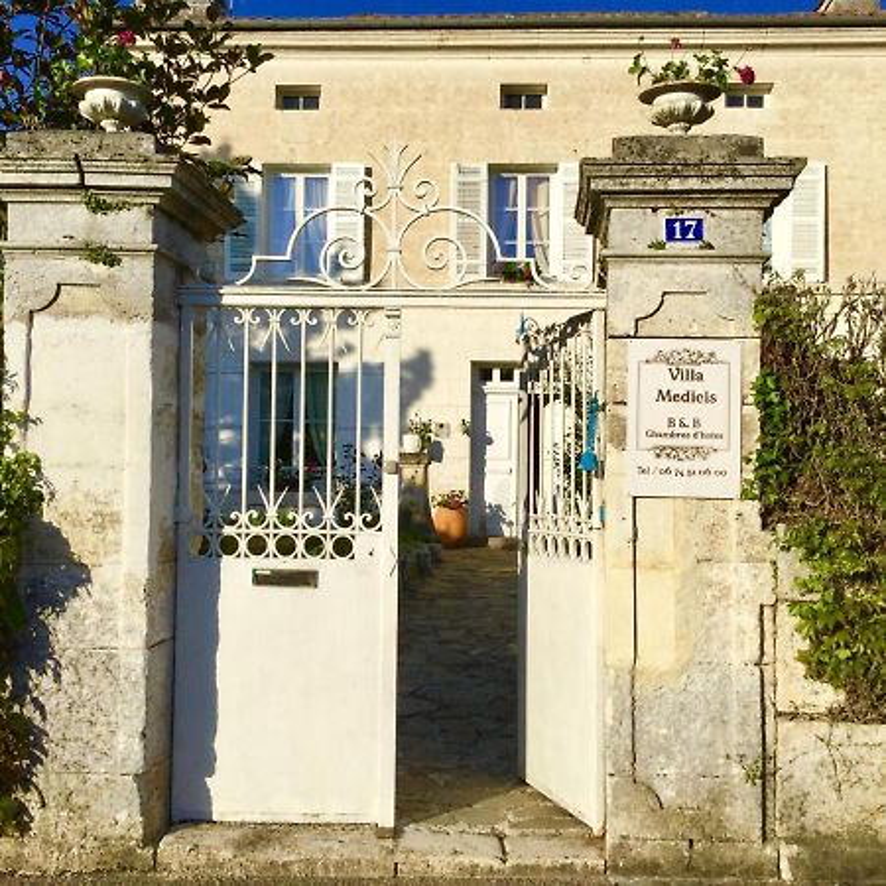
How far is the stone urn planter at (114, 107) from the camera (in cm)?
398.4
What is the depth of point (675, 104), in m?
4.00
